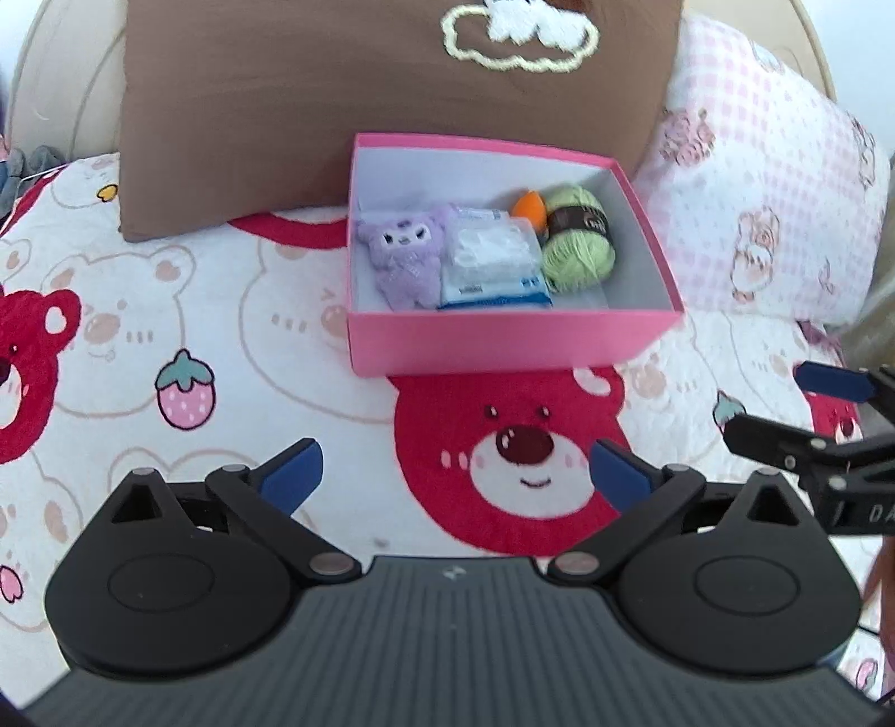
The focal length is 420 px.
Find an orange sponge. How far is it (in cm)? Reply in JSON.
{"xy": [529, 208], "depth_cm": 43.0}
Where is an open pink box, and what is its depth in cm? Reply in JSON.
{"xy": [503, 341], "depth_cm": 33.2}
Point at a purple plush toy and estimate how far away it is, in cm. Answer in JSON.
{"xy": [403, 262], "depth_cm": 38.7}
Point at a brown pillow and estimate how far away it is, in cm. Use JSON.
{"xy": [364, 100], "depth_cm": 34.5}
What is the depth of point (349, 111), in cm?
34.9
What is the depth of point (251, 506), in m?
0.08
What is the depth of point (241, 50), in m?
0.29
